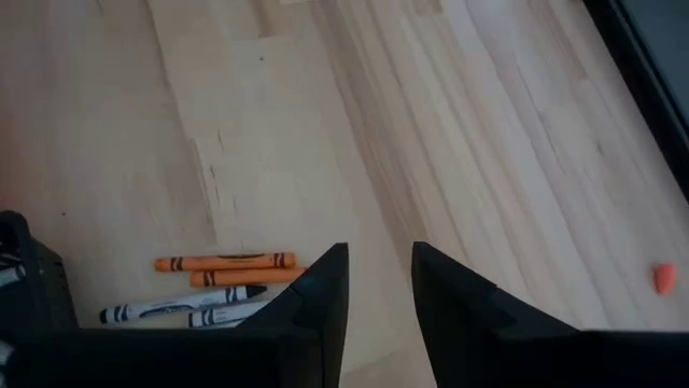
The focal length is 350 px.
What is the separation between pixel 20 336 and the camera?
0.613ft

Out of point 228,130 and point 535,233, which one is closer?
point 228,130

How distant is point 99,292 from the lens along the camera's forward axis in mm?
202

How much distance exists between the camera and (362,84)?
27.1 centimetres

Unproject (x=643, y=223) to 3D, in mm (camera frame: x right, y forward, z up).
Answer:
(253, 297, -24)

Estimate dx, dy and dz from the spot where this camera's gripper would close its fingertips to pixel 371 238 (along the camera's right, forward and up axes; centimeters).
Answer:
(0.6, 13.5, -1.1)

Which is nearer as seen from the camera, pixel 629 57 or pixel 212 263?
pixel 212 263

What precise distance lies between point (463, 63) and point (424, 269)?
0.850 feet

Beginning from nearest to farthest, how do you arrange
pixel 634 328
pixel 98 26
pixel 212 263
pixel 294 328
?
pixel 294 328, pixel 212 263, pixel 98 26, pixel 634 328

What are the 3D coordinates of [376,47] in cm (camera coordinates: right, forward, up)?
(2.3, 28.2, 11.9)

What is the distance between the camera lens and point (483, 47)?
0.305m

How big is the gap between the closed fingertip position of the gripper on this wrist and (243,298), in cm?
13.3

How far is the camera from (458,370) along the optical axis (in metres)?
0.071

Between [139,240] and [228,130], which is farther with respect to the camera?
[228,130]

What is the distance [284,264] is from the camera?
0.222 m

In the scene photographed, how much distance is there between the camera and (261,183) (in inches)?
9.33

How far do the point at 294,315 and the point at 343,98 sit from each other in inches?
8.82

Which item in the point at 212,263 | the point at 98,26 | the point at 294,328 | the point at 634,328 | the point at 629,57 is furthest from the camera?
the point at 629,57

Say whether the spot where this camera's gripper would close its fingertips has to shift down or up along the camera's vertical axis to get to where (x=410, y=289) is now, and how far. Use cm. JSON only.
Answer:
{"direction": "down", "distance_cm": 4.6}

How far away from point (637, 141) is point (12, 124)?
48.4 cm

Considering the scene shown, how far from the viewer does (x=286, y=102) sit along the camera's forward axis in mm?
255

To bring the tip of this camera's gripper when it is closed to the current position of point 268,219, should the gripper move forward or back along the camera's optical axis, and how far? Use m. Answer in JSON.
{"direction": "forward", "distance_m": 0.123}

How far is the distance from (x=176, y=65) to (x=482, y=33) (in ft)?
0.834

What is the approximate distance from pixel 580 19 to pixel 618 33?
0.036m

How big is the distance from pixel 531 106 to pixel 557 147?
0.135 ft

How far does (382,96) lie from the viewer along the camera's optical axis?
0.273 meters

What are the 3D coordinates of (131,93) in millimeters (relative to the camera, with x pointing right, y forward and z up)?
(-145, 234, 69)
